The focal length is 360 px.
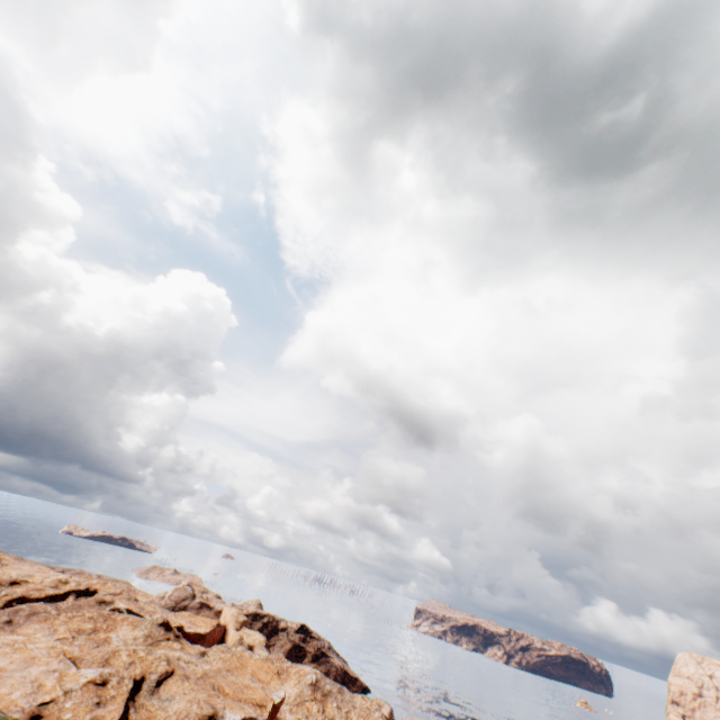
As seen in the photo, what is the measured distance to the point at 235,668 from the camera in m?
46.3

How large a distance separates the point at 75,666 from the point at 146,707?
29.2ft

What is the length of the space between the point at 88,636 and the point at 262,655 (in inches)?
1274

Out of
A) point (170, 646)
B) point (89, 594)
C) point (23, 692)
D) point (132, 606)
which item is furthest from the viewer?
point (89, 594)

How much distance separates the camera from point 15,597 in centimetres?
5450

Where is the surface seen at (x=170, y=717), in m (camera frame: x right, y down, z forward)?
(-17.43, 32.84, 33.09)

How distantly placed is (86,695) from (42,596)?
38.6m

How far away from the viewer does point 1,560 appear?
66312 millimetres

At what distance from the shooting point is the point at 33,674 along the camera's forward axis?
3244 centimetres

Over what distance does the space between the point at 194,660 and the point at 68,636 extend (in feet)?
51.2

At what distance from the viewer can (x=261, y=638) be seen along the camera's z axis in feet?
253

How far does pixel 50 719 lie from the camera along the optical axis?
28984 mm

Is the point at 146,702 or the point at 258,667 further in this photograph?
the point at 258,667

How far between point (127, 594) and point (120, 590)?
1.84 m

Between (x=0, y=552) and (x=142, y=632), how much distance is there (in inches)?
1632

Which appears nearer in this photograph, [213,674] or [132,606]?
[213,674]

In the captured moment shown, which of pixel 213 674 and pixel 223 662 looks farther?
pixel 223 662

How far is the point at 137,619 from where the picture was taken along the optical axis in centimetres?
5584

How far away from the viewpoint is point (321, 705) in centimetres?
5675

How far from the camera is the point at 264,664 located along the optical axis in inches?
1944

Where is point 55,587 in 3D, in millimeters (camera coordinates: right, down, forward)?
(-52621, 39393, 62250)

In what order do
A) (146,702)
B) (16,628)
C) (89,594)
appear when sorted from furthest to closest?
(89,594)
(16,628)
(146,702)

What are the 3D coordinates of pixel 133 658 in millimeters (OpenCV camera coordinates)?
(-24105, 31761, 38281)
